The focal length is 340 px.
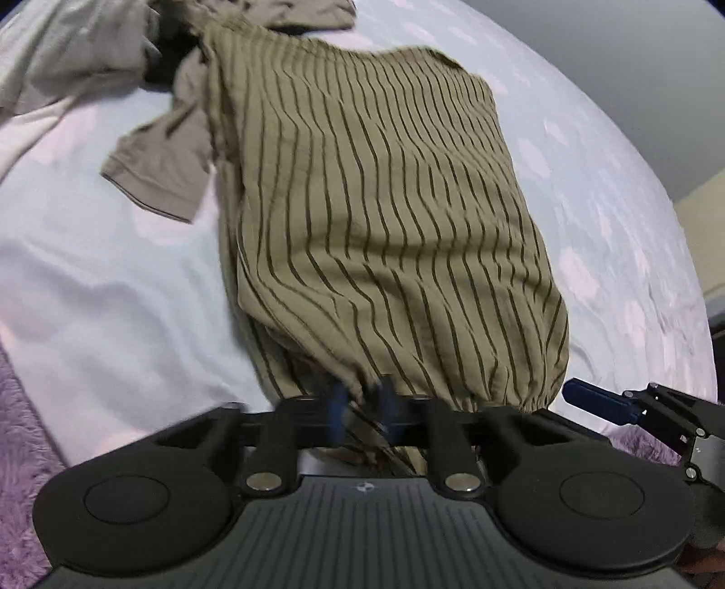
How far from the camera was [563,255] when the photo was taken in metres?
0.33

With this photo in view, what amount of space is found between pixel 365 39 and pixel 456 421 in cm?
45.6

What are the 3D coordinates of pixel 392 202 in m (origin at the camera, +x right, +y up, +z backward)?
(0.017, 0.064, -0.213)

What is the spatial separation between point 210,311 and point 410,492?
0.16 m

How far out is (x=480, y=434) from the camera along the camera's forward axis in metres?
0.09

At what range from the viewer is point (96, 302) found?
0.481ft

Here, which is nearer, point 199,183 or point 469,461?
point 469,461

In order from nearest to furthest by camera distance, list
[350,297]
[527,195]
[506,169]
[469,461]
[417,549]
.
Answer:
[417,549] → [469,461] → [350,297] → [506,169] → [527,195]

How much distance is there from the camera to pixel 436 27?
18.32 inches

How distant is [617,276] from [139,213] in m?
0.54

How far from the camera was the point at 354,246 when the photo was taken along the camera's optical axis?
196 mm

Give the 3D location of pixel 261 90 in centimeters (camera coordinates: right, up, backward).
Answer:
(-7.9, 15.7, -20.7)

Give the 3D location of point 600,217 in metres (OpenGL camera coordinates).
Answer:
(0.362, 0.126, -0.414)

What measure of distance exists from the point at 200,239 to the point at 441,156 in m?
0.21

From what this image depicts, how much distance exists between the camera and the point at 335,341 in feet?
0.54

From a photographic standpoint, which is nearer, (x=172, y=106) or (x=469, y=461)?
(x=469, y=461)

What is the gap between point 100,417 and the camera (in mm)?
133

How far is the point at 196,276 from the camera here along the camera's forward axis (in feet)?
0.59

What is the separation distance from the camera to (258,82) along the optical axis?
0.21 metres

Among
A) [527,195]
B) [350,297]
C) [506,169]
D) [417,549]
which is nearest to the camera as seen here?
[417,549]

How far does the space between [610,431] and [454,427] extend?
0.943 ft

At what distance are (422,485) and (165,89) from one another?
1.062ft

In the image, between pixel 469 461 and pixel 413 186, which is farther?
pixel 413 186
